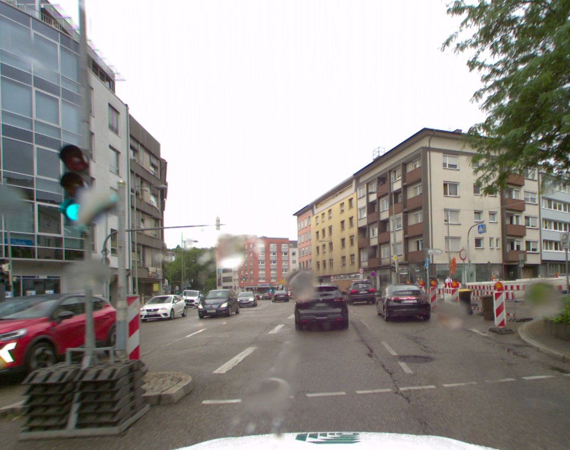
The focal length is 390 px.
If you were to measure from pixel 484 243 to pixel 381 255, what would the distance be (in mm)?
12381

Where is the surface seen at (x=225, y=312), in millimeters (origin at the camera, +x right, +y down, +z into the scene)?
(-3240, 4909, 21932)

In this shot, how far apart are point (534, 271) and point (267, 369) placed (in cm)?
4870

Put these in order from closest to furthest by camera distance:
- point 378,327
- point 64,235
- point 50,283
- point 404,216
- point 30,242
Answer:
point 378,327 → point 30,242 → point 64,235 → point 50,283 → point 404,216

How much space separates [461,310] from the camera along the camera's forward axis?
1539cm

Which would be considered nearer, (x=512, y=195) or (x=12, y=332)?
(x=12, y=332)

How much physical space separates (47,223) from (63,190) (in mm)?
22998

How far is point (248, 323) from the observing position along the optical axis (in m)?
16.7

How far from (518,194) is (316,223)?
36262 mm

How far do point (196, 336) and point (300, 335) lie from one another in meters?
3.63

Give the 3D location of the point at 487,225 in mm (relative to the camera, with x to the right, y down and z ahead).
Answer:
(22455, 31, 41396)

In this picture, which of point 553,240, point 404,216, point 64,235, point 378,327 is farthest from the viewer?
point 553,240

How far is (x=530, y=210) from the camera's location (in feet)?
145

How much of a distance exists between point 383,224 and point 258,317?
3286cm

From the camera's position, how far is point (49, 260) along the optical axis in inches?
879

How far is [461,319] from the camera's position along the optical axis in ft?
45.4

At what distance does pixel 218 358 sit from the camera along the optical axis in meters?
8.31

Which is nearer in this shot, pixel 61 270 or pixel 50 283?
pixel 61 270

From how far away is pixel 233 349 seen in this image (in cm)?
943

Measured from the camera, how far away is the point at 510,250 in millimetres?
43169

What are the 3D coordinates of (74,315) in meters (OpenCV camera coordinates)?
(-4.25, 1.87, 8.24)

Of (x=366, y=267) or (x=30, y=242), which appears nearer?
(x=30, y=242)

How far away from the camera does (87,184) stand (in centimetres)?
456
